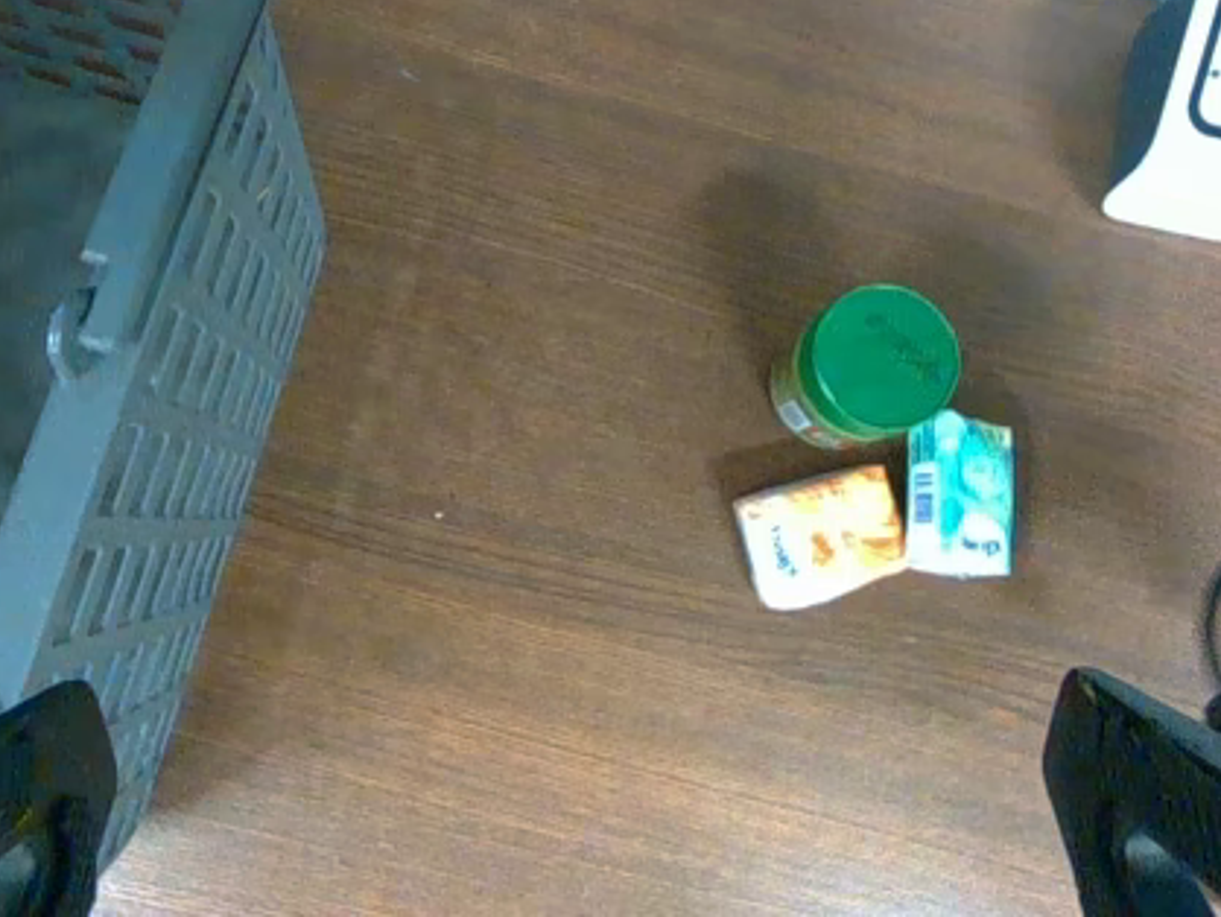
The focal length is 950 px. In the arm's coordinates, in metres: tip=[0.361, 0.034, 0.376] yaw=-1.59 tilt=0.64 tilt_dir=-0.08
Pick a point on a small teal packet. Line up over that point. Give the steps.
Small teal packet: pixel (956, 448)
Where the gripper would land: (547, 603)
Offset right in the image ~ 0.196 m
Offset up in the image ~ 0.077 m
Image right, in the arm's axes = (cos(yaw), sin(yaw)) = (cos(-1.59), sin(-1.59)) = (-0.019, -1.000)
Image up, in the arm's axes = (-sin(yaw), cos(yaw)) = (1.000, -0.019)
Move = offset right * image right + offset up * image up = 0.196 * (-0.019, -1.000) + 0.077 * (1.000, -0.019) = (0.073, -0.197) m
Goal = tip + move = (0.361, 0.034) + (0.073, -0.197) = (0.434, -0.163) m
Length of the move = sqrt(0.073**2 + (-0.197)**2) = 0.210 m
Lined up before the move (within 0.02 m)? 0.210 >= 0.02, so no
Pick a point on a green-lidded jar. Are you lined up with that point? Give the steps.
Green-lidded jar: pixel (866, 375)
Where the gripper would land: (547, 603)
Offset right in the image ~ 0.138 m
Offset up in the image ~ 0.103 m
Image right, in the arm's axes = (cos(yaw), sin(yaw)) = (cos(-1.59), sin(-1.59)) = (-0.019, -1.000)
Image up, in the arm's axes = (-sin(yaw), cos(yaw)) = (1.000, -0.019)
Move = offset right * image right + offset up * image up = 0.138 * (-0.019, -1.000) + 0.103 * (1.000, -0.019) = (0.100, -0.140) m
Goal = tip + move = (0.361, 0.034) + (0.100, -0.140) = (0.461, -0.106) m
Length of the move = sqrt(0.100**2 + (-0.140)**2) = 0.172 m
Lined up (within 0.02 m)? 0.172 >= 0.02, so no
